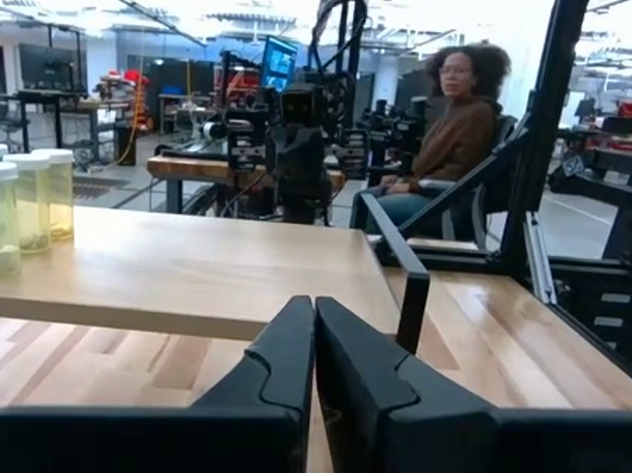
Which object lies further away from the lens, the spot at <346, 298> or the spot at <250, 253>? Answer in a sentence.
Comparing how far the spot at <346, 298> and the spot at <250, 253> are from the camera, the farther is the spot at <250, 253>.
Tell me how far into the scene the spot at <73, 123> sits, measured from the camera. (Unit: metres) Answer in a sentence.
The spot at <73, 123> sits 4.927 metres from the camera.
The spot at <544, 178> closer than the spot at <262, 226>? Write 1 for yes and 0 for no.
0
